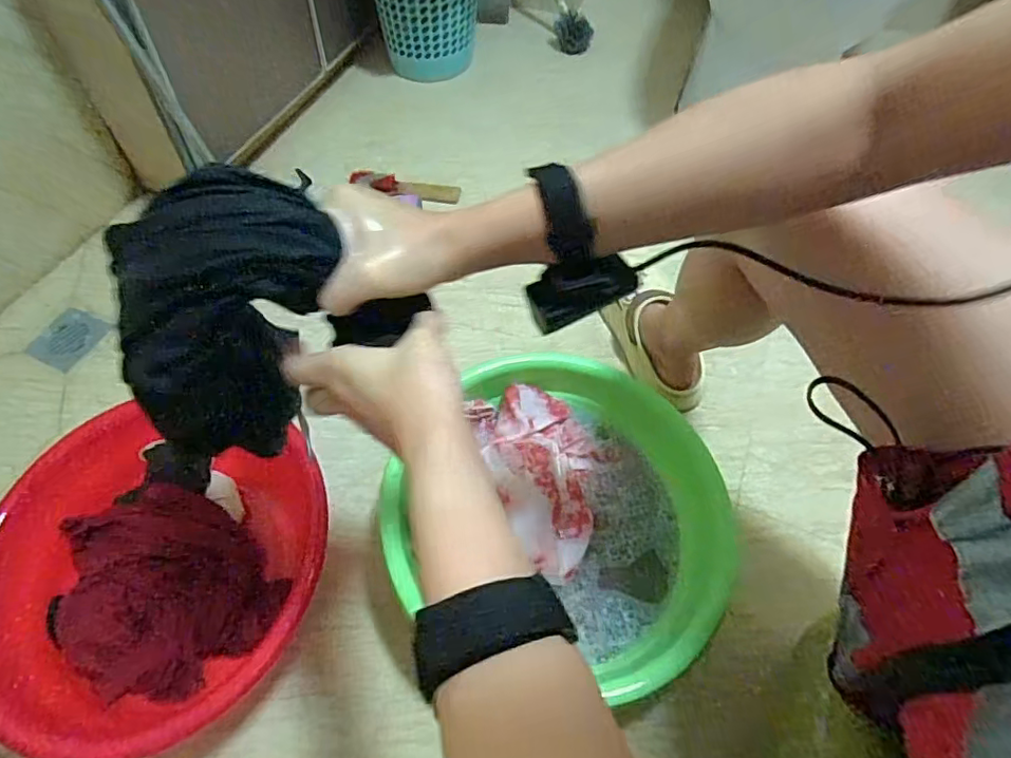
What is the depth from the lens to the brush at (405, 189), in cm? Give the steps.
Opposite edges: (348, 177), (460, 198)
Actual span across the line of sight: about 21.3 cm
Span in the image = sqrt((460 - 348)^2 + (198 - 177)^2) = 114 px
Focal length: about 590 px
Depth = focal length * actual span / span in the image = 590 * 21.3 / 114 = 110.2 cm
